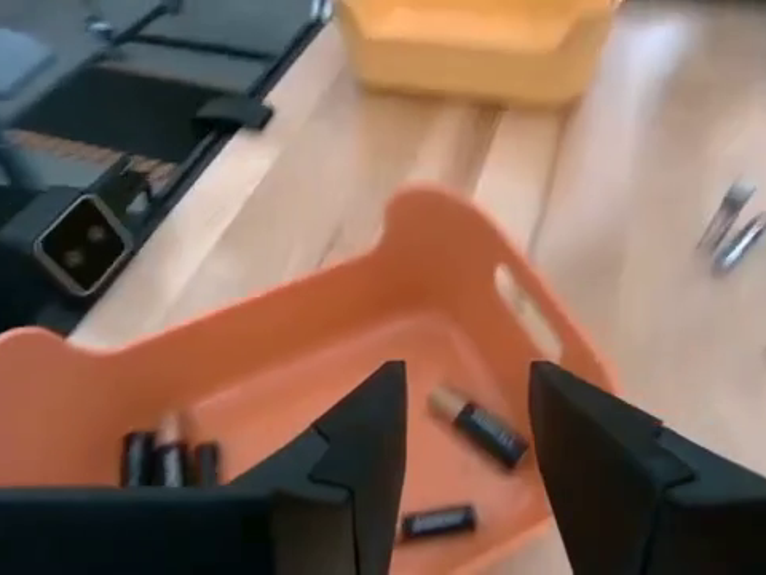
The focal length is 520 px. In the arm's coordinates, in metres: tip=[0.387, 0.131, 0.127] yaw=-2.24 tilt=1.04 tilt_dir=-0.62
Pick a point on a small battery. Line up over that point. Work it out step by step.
Small battery: pixel (449, 519)
Where the gripper would land: (472, 536)
Offset right in the image ~ -0.009 m
Offset up in the image ~ 0.005 m
Image right, in the arm's axes = (cos(yaw), sin(yaw)) = (cos(-2.24), sin(-2.24)) = (-0.620, -0.784)
Image up, in the arm's axes = (-sin(yaw), cos(yaw)) = (0.784, -0.620)
Move = offset right * image right + offset up * image up = -0.009 * (-0.620, -0.784) + 0.005 * (0.784, -0.620) = (0.009, 0.004) m
New position = tip + move = (0.387, 0.131) + (0.009, 0.004) = (0.396, 0.135) m
Length of the move = sqrt(0.009**2 + 0.004**2) = 0.010 m
Lined up before moving (within 0.02 m)? 0.010 < 0.02, so yes
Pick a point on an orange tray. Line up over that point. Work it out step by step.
Orange tray: pixel (257, 364)
Where the gripper would land: (472, 536)
Offset right in the image ~ -0.100 m
Offset up in the image ~ 0.074 m
Image right, in the arm's axes = (cos(yaw), sin(yaw)) = (cos(-2.24), sin(-2.24)) = (-0.620, -0.784)
Image up, in the arm's axes = (-sin(yaw), cos(yaw)) = (0.784, -0.620)
Move = offset right * image right + offset up * image up = -0.100 * (-0.620, -0.784) + 0.074 * (0.784, -0.620) = (0.120, 0.033) m
New position = tip + move = (0.387, 0.131) + (0.120, 0.033) = (0.507, 0.164) m
Length of the move = sqrt(0.120**2 + 0.033**2) = 0.124 m
Lined up before moving (within 0.02 m)? 0.124 >= 0.02, so no
